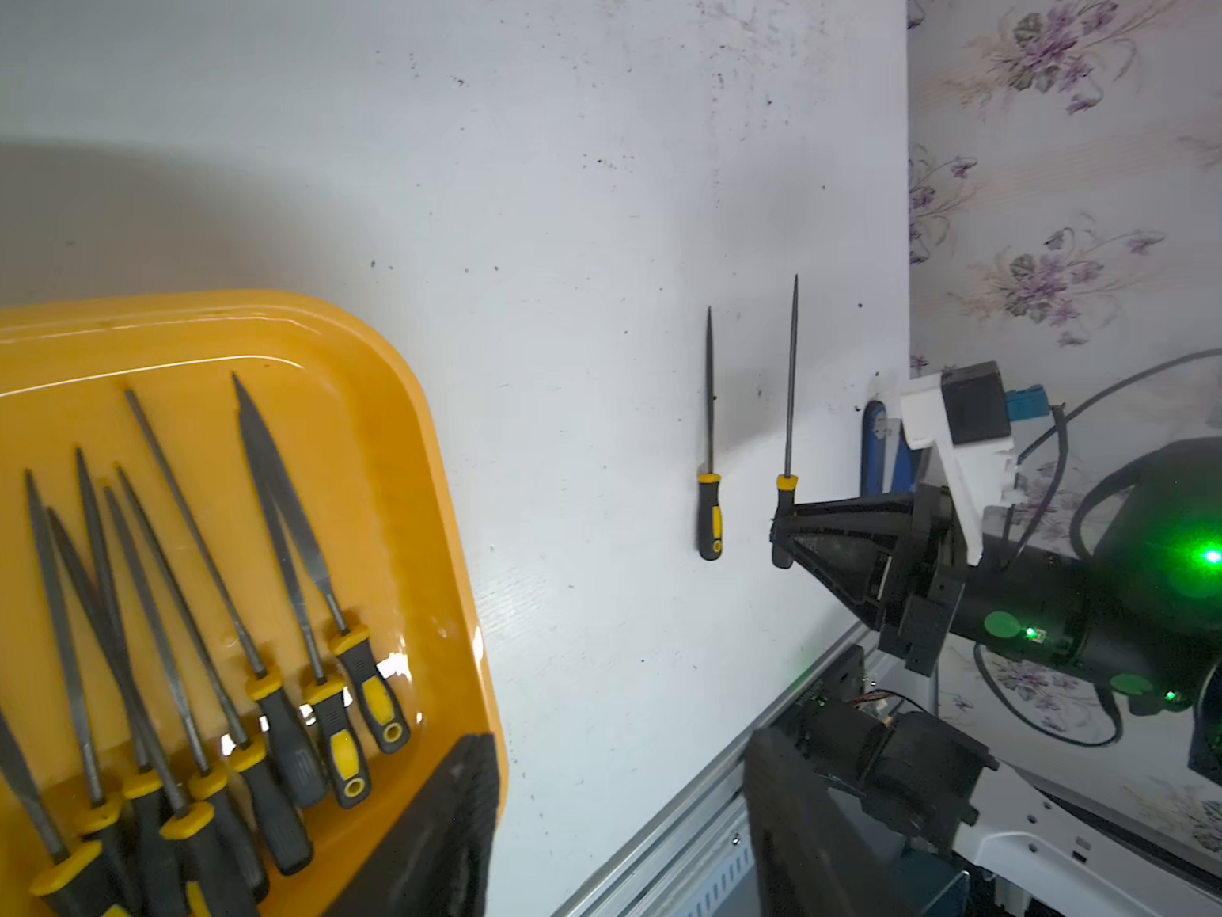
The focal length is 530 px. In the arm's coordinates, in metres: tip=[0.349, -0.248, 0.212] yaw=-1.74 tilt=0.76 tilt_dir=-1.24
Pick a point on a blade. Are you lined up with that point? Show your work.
Blade: at (258, 437)
Where the gripper would land if lowered vertically: (347, 526)
Gap right in the image ≈ -0.031 m
Gap up in the image ≈ 0.041 m
Image right, in the arm's axes = (cos(yaw), sin(yaw)) = (cos(-1.74), sin(-1.74)) = (-0.168, -0.986)
Image up, in the arm's axes = (-sin(yaw), cos(yaw)) = (0.986, -0.168)
Move = gap right × image right + gap up × image up = -0.031 × (-0.168, -0.986) + 0.041 × (0.986, -0.168) = (0.046, 0.024) m
New position = tip + move = (0.349, -0.248) + (0.046, 0.024) = (0.395, -0.224) m
Length of the move = √(0.046² + 0.024²) = 0.052 m
Lined up (within 0.02 m)? 0.052 ≥ 0.02, so no
